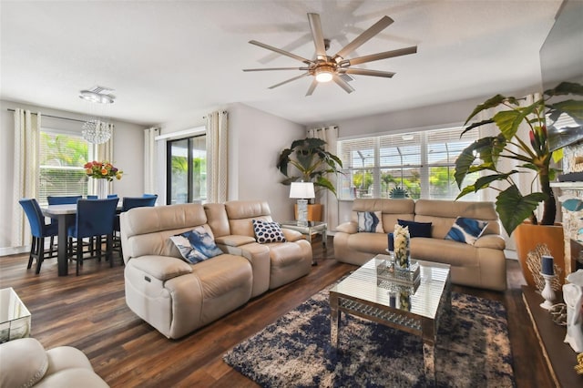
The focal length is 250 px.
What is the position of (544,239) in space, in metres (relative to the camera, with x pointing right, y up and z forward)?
(2.40, -0.44, 2.39)

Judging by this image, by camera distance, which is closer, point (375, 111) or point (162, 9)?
point (162, 9)

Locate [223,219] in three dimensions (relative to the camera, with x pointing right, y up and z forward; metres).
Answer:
(-0.84, -0.32, 3.13)

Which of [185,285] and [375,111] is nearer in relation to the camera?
[185,285]

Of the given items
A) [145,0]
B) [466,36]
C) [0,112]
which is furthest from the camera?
[0,112]

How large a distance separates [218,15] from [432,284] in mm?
2805

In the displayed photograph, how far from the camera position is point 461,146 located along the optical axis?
4.36 meters

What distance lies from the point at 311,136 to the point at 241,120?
6.36ft

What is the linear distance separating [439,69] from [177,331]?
3.94m

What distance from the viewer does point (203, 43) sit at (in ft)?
8.29

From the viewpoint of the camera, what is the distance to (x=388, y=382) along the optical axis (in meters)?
1.48

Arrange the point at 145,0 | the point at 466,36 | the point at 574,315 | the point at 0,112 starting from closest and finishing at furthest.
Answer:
the point at 574,315, the point at 145,0, the point at 466,36, the point at 0,112

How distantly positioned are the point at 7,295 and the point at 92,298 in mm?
1108

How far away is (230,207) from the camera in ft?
10.9

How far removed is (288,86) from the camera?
12.0 feet

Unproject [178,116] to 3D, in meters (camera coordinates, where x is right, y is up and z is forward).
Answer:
(-2.40, 1.65, 5.32)

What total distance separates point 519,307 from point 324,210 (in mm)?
3650

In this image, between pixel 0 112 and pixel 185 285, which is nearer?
pixel 185 285

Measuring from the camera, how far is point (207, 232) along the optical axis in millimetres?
2713

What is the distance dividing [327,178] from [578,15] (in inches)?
165

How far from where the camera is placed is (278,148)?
17.4 feet

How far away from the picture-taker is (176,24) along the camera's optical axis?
2.23m

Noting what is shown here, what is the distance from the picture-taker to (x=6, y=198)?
4281mm
